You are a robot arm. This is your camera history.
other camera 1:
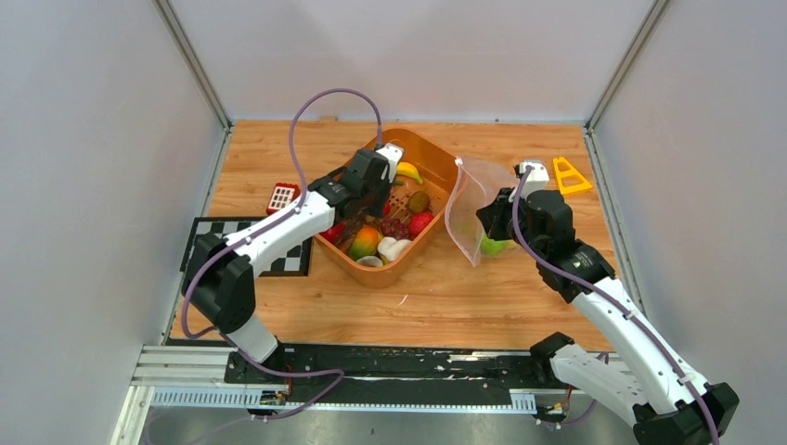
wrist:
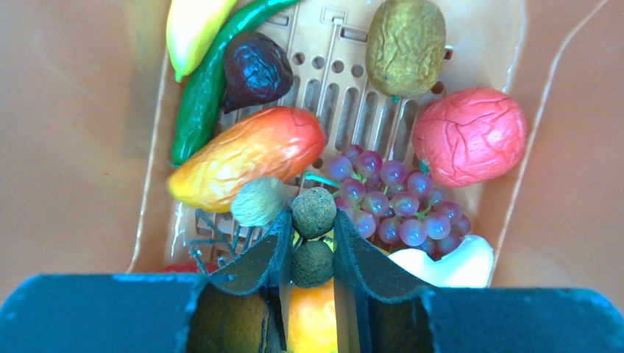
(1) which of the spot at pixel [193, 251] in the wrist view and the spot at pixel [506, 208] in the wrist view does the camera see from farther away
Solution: The spot at pixel [193, 251] in the wrist view
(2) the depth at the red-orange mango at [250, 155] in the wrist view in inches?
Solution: 8.3 inches
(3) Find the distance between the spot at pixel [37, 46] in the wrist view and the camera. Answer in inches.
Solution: 5.1 inches
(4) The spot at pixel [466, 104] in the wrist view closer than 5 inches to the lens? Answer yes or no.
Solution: No
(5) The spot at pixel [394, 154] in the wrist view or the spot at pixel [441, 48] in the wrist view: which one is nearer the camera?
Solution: The spot at pixel [441, 48] in the wrist view
